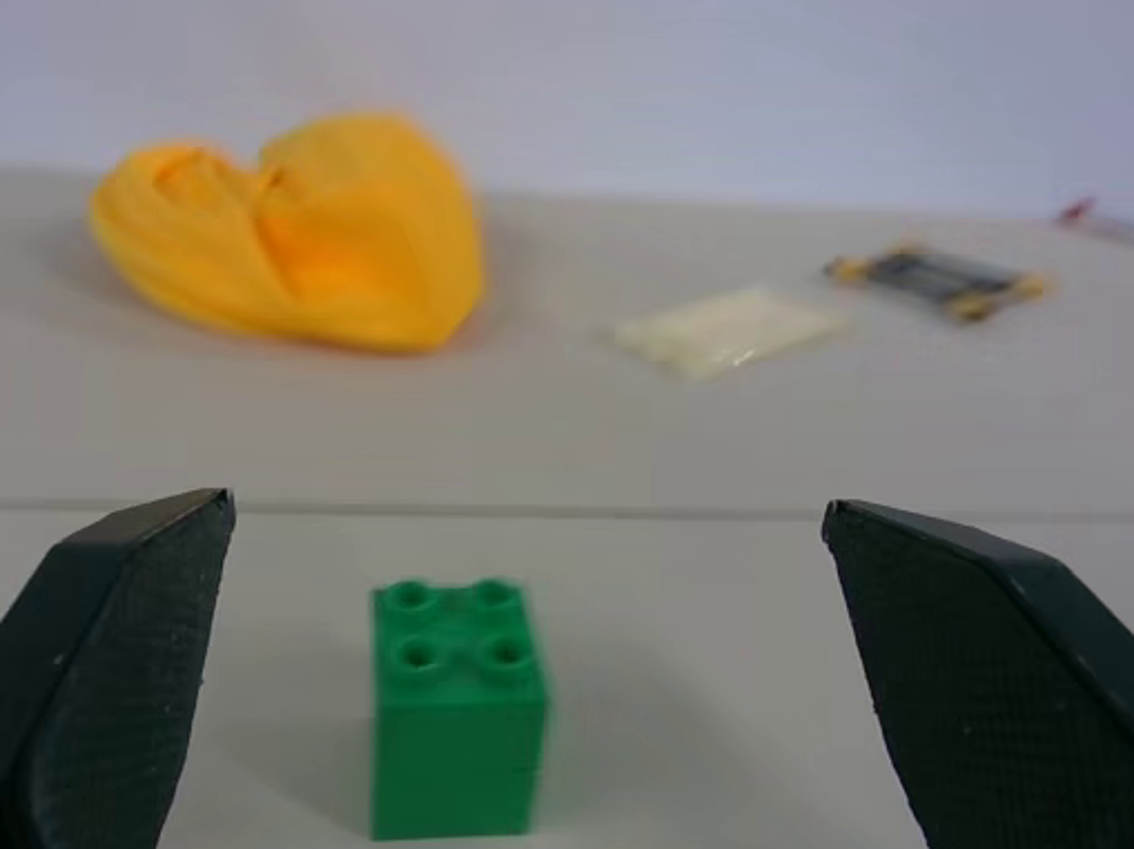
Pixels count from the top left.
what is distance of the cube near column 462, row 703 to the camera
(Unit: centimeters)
The camera is 14.9 cm from the cube near column 462, row 703.
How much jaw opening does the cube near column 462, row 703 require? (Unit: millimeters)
About 30 mm across.
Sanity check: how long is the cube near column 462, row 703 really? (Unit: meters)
I'd guess 0.047 m.
